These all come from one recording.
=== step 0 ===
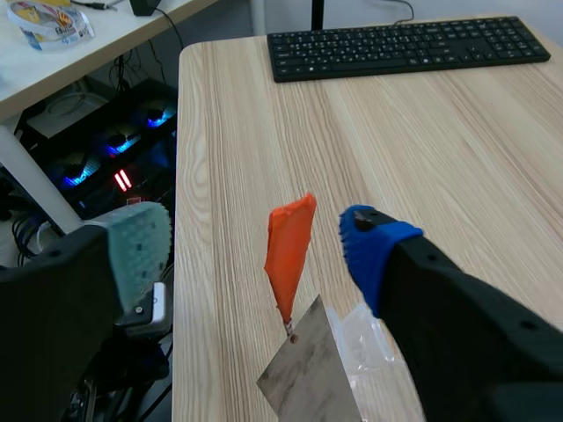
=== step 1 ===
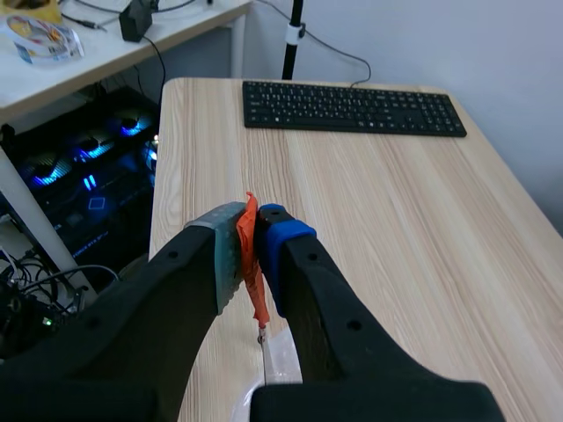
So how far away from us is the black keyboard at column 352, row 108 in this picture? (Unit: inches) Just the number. 24.5
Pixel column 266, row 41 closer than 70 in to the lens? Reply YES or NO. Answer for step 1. YES
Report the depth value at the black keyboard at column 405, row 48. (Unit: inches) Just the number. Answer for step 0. 20.2
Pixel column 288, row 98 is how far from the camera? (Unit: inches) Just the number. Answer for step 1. 24.2
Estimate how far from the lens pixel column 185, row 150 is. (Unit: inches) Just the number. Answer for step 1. 20.5
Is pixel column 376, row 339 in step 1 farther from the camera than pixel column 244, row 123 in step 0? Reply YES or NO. NO
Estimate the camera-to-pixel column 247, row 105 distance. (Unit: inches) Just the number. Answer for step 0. 18.0
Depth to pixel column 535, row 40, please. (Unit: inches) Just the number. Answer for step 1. 23.6
